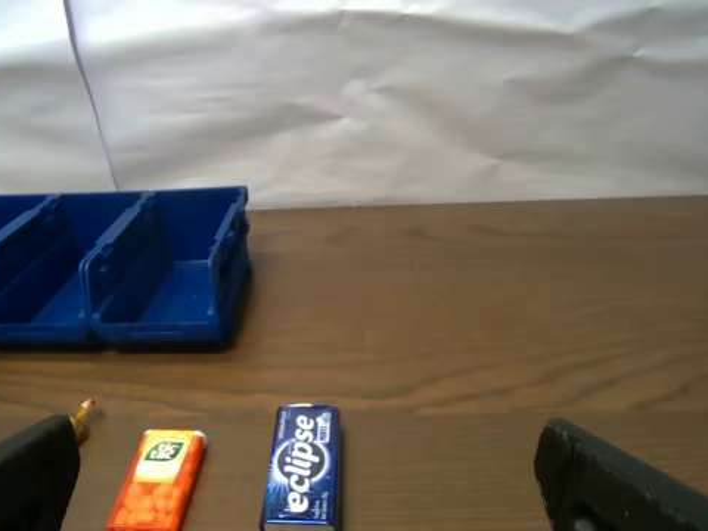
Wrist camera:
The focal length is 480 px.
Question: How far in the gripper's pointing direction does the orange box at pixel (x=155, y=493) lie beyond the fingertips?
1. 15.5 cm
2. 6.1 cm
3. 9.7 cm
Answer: 3.

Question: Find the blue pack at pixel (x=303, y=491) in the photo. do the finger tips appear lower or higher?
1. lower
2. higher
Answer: 2.

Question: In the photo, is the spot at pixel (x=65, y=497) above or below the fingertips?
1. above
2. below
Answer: 2.

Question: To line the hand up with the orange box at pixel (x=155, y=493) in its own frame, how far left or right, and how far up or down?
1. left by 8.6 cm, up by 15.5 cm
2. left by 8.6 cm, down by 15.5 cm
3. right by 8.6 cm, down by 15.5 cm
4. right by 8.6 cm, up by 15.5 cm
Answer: 2.

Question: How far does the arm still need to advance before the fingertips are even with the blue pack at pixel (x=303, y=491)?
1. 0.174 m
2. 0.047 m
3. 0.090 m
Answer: 3.

